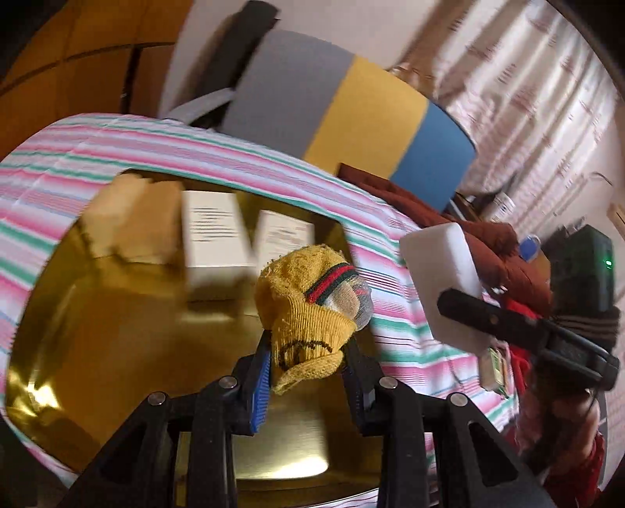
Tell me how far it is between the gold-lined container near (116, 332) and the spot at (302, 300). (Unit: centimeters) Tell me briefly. Going straight from the gold-lined container near (116, 332) to the spot at (302, 300) covers 16.1 cm.
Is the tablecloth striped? Yes, the tablecloth is striped.
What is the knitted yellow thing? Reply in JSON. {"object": "rolled-up sock"}
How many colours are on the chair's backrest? Three colours
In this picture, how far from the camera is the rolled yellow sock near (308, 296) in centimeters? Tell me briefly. The rolled yellow sock near (308, 296) appears at a camera distance of 10.9 cm.
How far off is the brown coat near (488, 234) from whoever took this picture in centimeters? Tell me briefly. The z-distance from the camera to the brown coat near (488, 234) is 57.5 cm.
